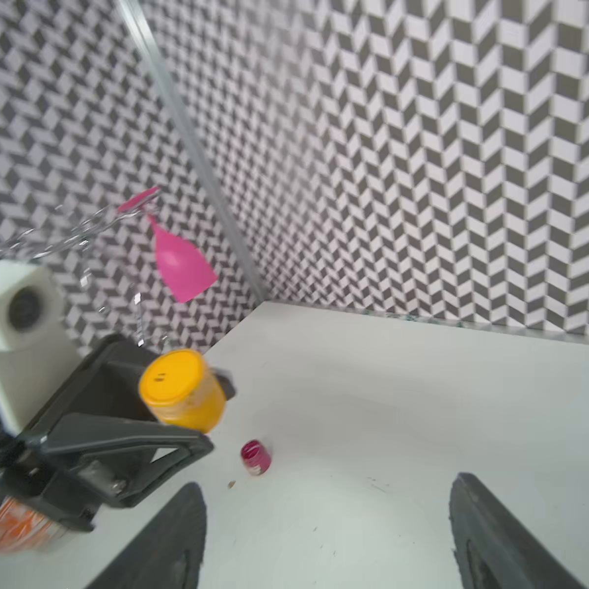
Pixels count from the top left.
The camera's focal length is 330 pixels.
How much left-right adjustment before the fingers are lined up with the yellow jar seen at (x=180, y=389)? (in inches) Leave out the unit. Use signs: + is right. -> -2.7
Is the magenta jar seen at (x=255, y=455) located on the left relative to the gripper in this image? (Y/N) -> Y
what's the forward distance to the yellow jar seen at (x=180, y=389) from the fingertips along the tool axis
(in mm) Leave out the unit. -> 64
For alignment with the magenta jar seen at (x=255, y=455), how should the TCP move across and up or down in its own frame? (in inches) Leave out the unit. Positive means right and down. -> -3.0, 10.6
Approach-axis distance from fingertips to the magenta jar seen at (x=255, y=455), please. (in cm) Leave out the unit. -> 24.5
